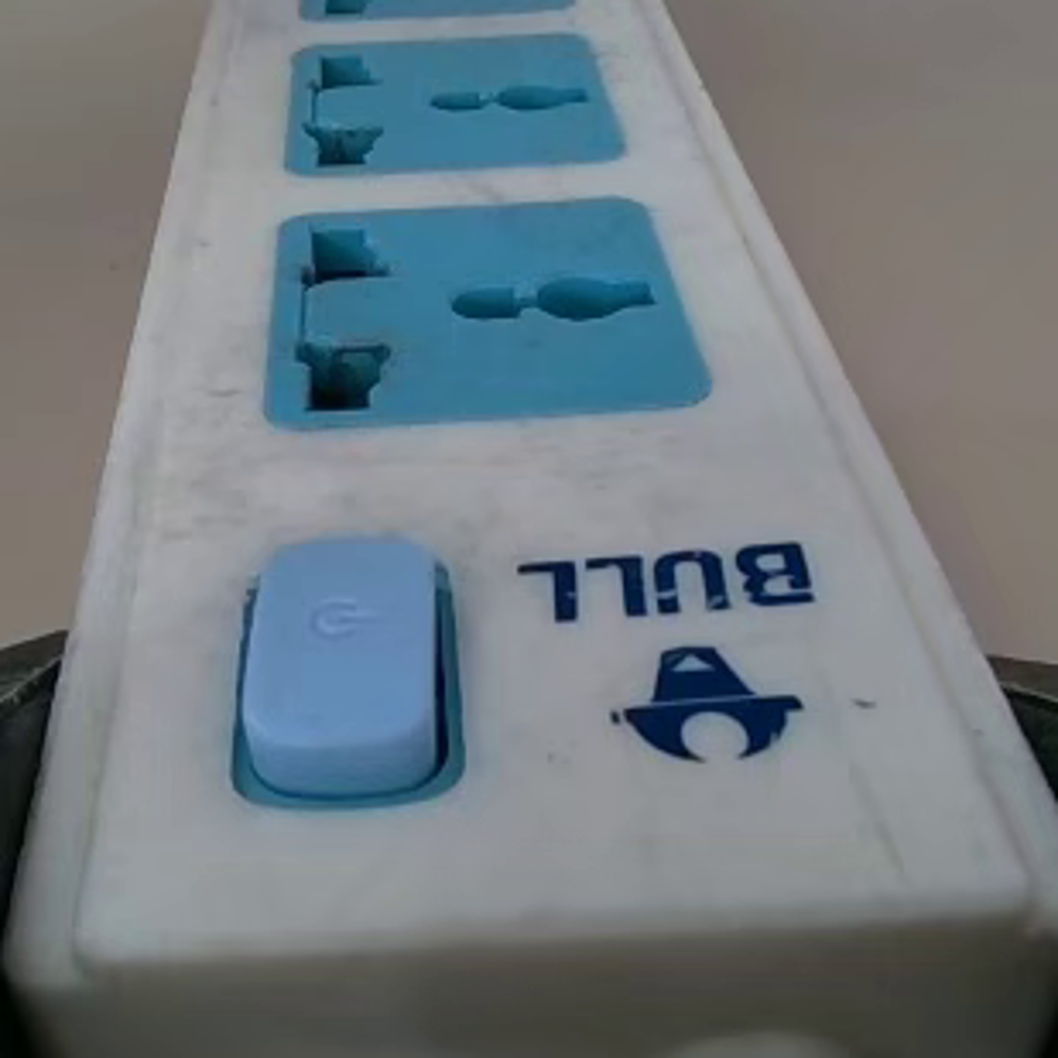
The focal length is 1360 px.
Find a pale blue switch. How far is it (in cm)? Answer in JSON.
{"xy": [337, 707], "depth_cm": 7.3}
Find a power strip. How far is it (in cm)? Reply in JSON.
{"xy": [542, 799], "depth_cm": 7.2}
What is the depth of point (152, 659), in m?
0.081
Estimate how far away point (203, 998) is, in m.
0.067
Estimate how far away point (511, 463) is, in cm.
9.3
